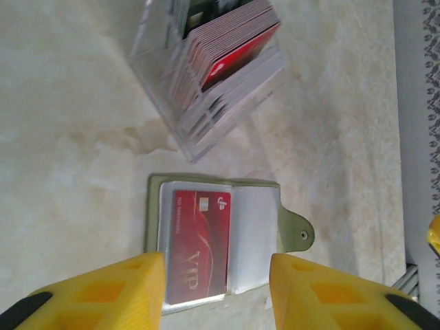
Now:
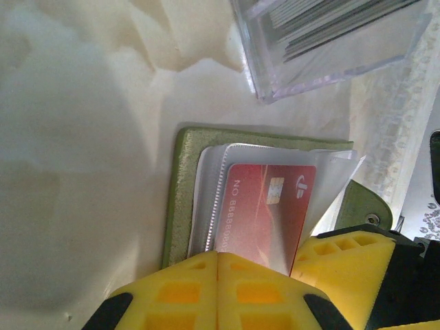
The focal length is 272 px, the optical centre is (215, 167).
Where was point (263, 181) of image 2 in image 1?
[195, 199]
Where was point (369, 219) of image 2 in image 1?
[302, 234]
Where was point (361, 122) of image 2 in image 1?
[287, 172]
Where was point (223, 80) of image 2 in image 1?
[168, 155]
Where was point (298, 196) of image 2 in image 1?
[221, 208]
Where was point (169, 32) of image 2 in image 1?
[142, 141]
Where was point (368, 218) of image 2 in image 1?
[301, 234]
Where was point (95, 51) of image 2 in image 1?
[117, 150]
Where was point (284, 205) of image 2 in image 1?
[212, 212]
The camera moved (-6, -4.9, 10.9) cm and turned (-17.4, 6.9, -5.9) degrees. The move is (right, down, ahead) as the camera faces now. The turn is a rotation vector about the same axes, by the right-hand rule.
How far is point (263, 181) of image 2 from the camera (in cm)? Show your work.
In image 1: (195, 199)
Lens distortion: small
Corrected for the turn = (195, 199) rotated by (17.4, -6.9, 5.9) degrees = (162, 111)
Shift in x = 162 - 263 = -101 px
Pixels from centre = 162 - 215 = -53 px
Depth = (focal length * move right - pixels from centre * move ahead) / shift = (272 * (-6) - (-53) * 10.9) / (-101) = (-1632 - (-577.7)) / (-101) = -1054.3 / (-101) = 10.4 cm
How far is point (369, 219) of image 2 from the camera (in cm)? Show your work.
In image 1: (302, 234)
Lens distortion: small
Corrected for the turn = (302, 234) rotated by (17.4, -6.9, 5.9) degrees = (262, 156)
Shift in x = 262 - 369 = -107 px
Pixels from centre = 262 - 215 = 47 px
Depth = (focal length * move right - pixels from centre * move ahead) / shift = (272 * (-6) - 47 * 10.9) / (-107) = (-1632 - 512.3) / (-107) = -2144.3 / (-107) = 20.0 cm
